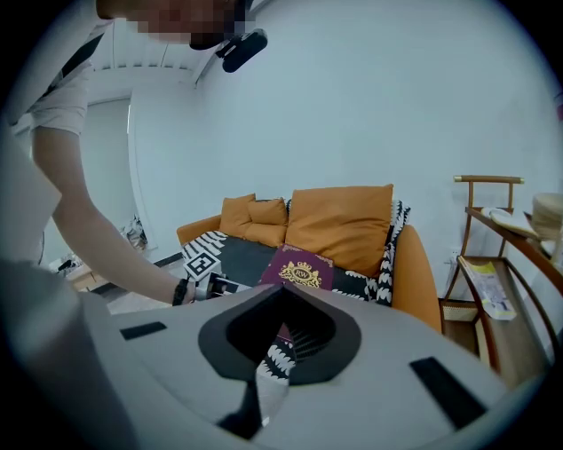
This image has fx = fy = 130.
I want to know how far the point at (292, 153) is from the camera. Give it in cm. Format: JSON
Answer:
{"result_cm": 85.1}
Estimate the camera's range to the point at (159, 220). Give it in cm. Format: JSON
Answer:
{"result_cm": 149.7}
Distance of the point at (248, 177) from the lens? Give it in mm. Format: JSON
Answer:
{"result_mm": 1208}
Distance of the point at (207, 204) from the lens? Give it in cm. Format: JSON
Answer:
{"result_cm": 196.7}
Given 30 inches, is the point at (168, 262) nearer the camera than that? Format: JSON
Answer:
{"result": false}
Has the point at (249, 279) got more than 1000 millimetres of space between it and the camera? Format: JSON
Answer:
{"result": false}
